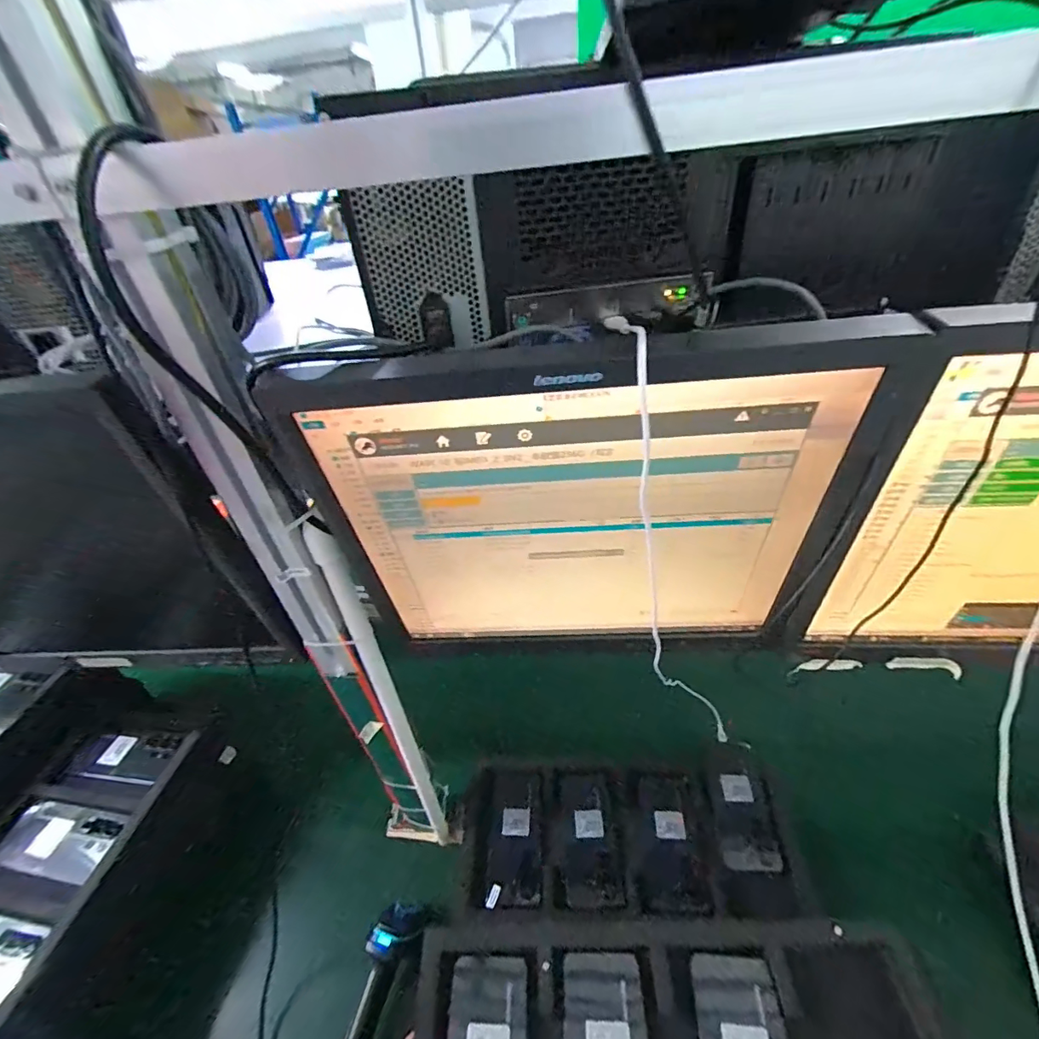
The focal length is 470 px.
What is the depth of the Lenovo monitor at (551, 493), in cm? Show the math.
Edges: (260, 411), (934, 354)
True size ~ 52.4 cm
Apparent size = sqrt((934 - 260)**2 + (411 - 354)**2) = 676 px
Depth = focal length * true size / apparent size = 470 * 52.4 / 676 = 36.4 cm
